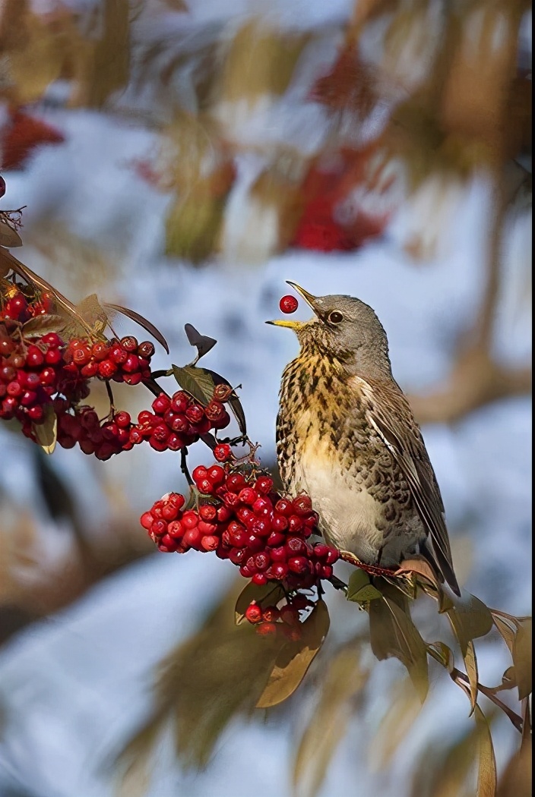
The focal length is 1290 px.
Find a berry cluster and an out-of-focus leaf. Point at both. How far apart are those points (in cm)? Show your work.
Berry cluster: pixel (245, 528), depth: about 68.2 cm
Out-of-focus leaf: pixel (296, 658), depth: about 70.2 cm
Offset across the image: about 7.8 cm
Depth offset = 70.2 - 68.2 = 2.0 cm
Distance = sqrt(offset across the image^2 + depth offset^2) = sqrt(7.8^2 + 2.0^2) = 8.1 cm
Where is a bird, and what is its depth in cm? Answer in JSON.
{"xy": [358, 441], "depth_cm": 71.2}
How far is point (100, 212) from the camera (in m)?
0.720
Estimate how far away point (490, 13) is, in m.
0.739
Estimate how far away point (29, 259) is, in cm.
71.3
